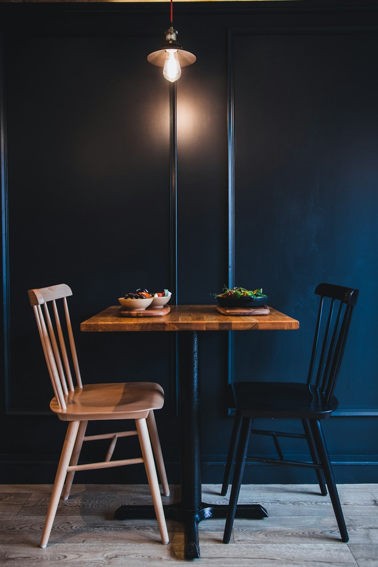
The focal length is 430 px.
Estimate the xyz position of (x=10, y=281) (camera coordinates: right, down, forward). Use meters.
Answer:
(-0.97, -0.01, 2.33)

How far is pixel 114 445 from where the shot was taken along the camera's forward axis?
208 cm

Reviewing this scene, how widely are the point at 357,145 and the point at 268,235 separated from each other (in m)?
0.68

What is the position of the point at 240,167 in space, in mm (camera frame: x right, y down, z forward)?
(275, -624, 2299)

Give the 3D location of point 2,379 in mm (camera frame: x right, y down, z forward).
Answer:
(-1011, 520, 2327)

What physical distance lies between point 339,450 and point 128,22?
101 inches

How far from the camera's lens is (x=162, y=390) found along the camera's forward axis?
2037mm

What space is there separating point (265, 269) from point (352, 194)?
62 cm

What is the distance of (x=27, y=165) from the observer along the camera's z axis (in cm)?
231

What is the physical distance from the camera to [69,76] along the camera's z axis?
2288mm

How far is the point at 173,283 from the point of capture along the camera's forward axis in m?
2.31

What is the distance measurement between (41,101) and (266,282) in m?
1.56

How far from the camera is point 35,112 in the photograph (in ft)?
7.53

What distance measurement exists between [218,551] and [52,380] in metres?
0.95

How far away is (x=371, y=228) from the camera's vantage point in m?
2.32

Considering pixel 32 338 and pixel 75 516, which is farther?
pixel 32 338

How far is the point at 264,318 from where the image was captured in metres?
1.71

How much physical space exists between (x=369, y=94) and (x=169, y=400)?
1972 mm

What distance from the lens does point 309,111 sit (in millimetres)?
2297

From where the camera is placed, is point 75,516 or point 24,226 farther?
point 24,226
